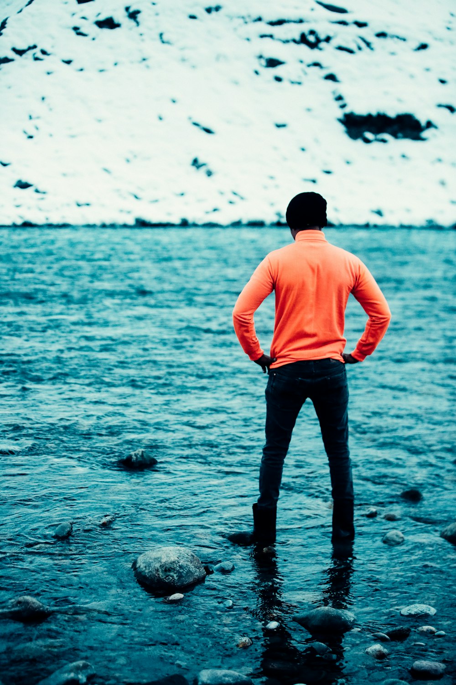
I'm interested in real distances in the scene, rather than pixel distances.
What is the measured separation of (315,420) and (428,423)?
126cm

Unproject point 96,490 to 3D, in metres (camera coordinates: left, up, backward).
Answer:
(1.02, -1.14, -5.39)

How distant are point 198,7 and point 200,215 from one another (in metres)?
36.2

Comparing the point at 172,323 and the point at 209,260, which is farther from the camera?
the point at 209,260

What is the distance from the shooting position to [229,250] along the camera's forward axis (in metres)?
26.5

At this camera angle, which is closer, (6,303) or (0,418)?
(0,418)

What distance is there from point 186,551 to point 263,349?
7121 mm

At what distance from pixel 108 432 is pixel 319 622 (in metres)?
3.59

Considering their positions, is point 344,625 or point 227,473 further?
point 227,473

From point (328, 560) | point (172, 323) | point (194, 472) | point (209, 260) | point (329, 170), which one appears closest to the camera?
point (328, 560)

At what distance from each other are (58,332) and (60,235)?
65.8 feet

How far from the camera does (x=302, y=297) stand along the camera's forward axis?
431cm

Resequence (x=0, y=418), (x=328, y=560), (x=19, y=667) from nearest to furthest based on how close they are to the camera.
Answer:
(x=19, y=667) < (x=328, y=560) < (x=0, y=418)

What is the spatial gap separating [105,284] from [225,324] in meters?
5.36

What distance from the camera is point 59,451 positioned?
6184mm

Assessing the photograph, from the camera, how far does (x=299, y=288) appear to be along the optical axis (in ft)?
14.1

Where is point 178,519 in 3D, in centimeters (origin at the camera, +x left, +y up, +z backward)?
(36, -128, -504)

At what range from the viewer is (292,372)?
4371 millimetres

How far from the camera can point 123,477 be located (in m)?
5.74

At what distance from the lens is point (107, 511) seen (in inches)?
198

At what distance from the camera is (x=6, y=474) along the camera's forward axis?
5.55 metres

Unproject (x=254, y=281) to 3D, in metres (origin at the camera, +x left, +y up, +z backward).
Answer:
(-0.16, 0.37, -4.25)

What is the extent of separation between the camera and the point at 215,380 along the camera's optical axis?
30.6 feet
